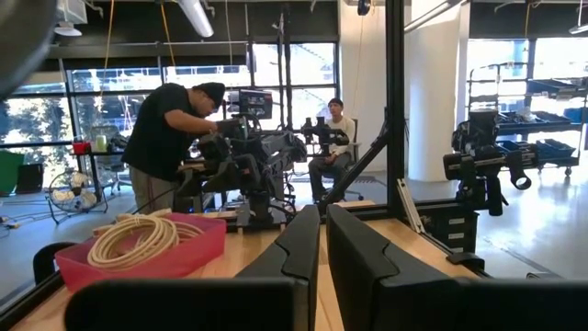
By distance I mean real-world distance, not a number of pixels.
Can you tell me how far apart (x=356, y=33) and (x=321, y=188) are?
8.655ft

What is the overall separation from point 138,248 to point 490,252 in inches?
110.37

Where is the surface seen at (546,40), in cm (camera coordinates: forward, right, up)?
(437.4, 371.6, 189.6)

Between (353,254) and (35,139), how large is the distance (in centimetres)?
581.1

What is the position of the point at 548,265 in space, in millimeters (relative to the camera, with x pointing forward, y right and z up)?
(2248, 1925, -737)

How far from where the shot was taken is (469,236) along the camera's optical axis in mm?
839

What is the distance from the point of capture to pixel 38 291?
493mm

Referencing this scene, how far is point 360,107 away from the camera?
4.779 meters

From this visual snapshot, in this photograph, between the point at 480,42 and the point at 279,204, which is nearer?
the point at 279,204

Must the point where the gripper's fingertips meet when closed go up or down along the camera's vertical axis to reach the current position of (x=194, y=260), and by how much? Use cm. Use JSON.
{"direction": "down", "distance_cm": 15.5}

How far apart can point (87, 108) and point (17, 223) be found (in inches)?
72.97

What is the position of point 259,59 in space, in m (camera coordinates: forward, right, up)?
(4.699, -0.576, 1.729)

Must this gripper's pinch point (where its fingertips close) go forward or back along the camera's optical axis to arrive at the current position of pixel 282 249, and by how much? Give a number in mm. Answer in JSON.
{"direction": "back", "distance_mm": 39}

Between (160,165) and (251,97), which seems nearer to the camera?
(160,165)

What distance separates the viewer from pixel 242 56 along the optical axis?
4684 millimetres

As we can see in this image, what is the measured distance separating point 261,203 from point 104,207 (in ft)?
14.044

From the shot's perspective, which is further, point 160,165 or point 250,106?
point 250,106

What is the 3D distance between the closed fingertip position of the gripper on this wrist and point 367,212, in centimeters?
73.4

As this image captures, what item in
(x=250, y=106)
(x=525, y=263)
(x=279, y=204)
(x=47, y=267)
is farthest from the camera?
(x=250, y=106)

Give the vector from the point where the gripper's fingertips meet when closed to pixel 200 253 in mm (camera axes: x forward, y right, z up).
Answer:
(467, -195, -145)

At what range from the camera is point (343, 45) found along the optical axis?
466.6 centimetres

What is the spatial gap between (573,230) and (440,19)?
3117mm

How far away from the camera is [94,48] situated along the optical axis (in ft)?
14.556

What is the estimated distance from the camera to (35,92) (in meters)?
4.333

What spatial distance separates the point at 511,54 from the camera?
14.739ft

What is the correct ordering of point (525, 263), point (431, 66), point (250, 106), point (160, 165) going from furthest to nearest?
point (431, 66)
point (250, 106)
point (525, 263)
point (160, 165)

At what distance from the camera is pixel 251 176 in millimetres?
671
